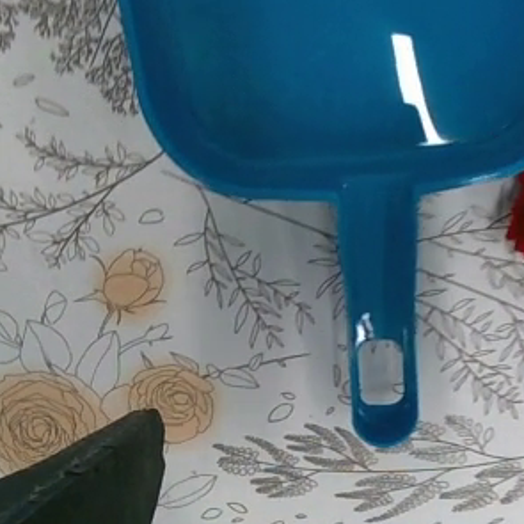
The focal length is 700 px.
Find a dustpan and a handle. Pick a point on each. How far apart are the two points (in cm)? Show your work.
Dustpan: at (365, 59), depth ≈ 18.6 cm
Handle: at (377, 214), depth ≈ 18.2 cm
Difference across the image ≈ 4.3 cm
Depth difference = 18.6 - 18.2 = 0.4 cm
Straight-line distance = √(difference across the image² + depth difference²) = √(4.3² + 0.4²) = 4.3 cm
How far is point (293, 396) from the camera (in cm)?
21.7
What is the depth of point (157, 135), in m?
0.171
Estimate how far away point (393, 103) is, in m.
0.189
